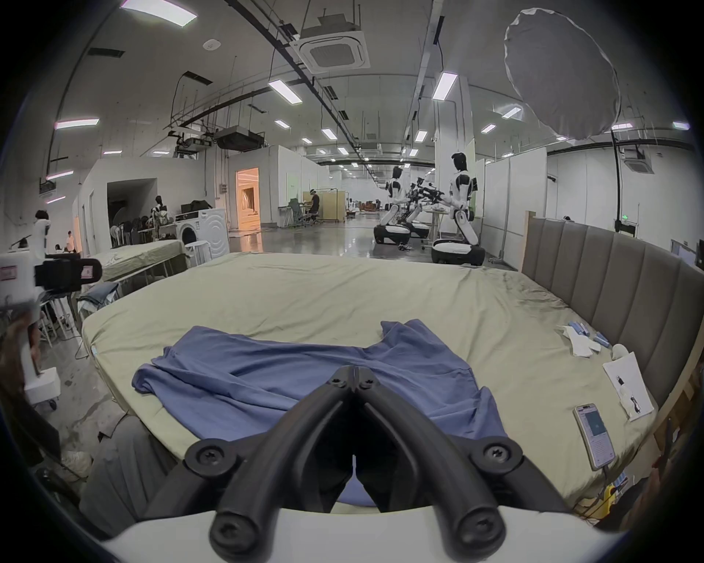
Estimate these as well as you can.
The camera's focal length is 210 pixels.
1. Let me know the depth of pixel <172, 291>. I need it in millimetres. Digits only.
696
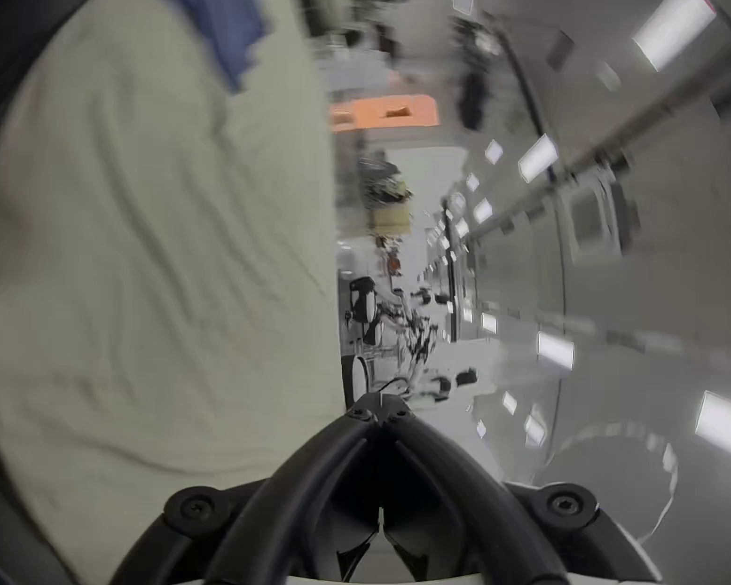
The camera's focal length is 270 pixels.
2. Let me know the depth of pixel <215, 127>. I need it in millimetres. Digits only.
274
